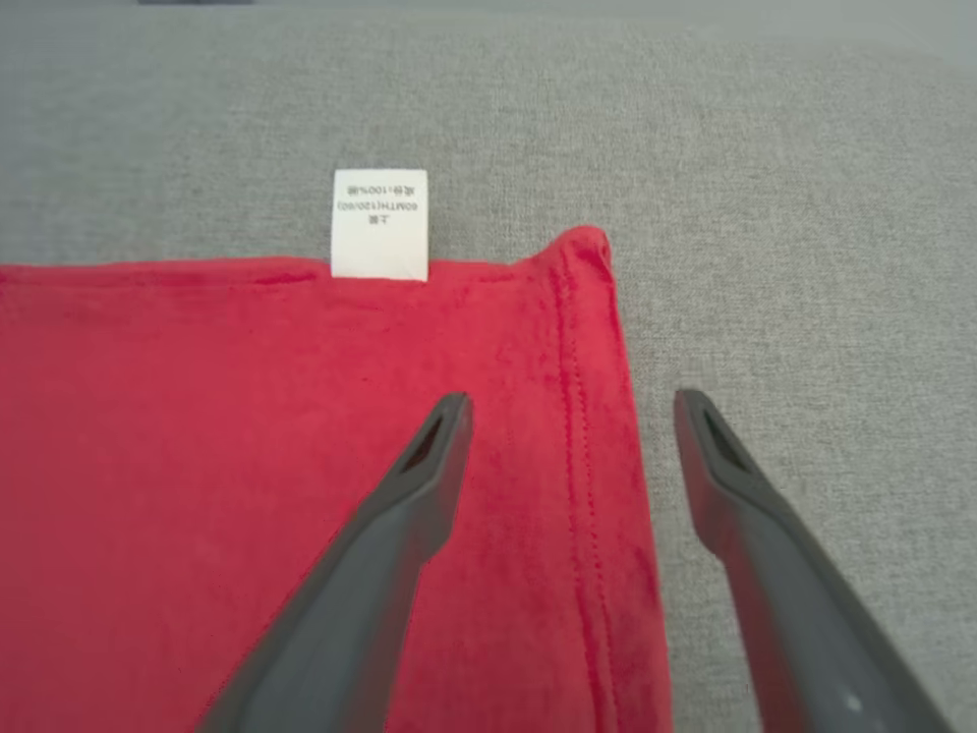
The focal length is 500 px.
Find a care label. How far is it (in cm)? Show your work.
Pixel: (380, 224)
Endpoints: (379, 169), (379, 278)
Span in pixels = 278 - 169 = 109 px
Real span: about 3.1 cm
Depth = focal length * real span / span in pixels = 500 * 3.1 / 109 = 14.2 cm
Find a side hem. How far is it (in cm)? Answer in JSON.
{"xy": [592, 459], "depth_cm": 12.9}
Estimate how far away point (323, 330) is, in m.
0.138
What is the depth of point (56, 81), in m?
0.179
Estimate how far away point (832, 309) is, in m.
0.166
